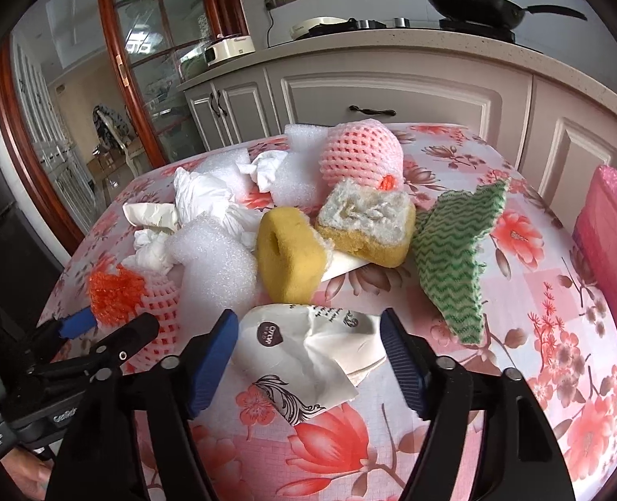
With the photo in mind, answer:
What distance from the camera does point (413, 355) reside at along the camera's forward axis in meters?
0.078

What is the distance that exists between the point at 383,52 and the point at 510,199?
41.1cm

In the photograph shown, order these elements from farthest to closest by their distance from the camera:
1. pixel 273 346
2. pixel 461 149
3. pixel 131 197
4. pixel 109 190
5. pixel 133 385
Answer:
pixel 109 190 → pixel 131 197 → pixel 461 149 → pixel 273 346 → pixel 133 385

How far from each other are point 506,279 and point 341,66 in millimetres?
579

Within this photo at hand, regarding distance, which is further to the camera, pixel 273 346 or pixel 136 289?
pixel 136 289

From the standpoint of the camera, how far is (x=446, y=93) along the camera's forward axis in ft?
1.224

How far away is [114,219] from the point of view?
38.0cm

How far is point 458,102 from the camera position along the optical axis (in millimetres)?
366

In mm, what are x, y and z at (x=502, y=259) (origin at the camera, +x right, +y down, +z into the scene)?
(170, 8, 170)

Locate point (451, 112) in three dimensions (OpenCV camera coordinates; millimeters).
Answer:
(295, -287, 394)

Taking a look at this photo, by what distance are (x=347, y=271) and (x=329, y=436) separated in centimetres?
11.5

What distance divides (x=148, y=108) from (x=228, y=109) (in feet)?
2.187

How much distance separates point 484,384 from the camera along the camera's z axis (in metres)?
0.062

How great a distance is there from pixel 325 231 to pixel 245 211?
103 mm

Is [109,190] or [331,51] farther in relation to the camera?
[109,190]

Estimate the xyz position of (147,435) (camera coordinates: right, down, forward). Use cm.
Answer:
(-12.3, 14.0, 11.8)

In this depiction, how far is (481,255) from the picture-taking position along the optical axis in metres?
0.178

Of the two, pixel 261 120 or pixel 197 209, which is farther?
pixel 261 120

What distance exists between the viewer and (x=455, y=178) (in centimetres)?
26.2

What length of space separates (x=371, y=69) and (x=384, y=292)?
1.719ft

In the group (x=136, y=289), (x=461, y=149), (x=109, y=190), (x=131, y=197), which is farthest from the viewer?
(x=109, y=190)

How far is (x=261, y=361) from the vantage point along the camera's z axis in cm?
10.8

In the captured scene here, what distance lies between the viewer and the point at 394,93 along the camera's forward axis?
1.489 ft
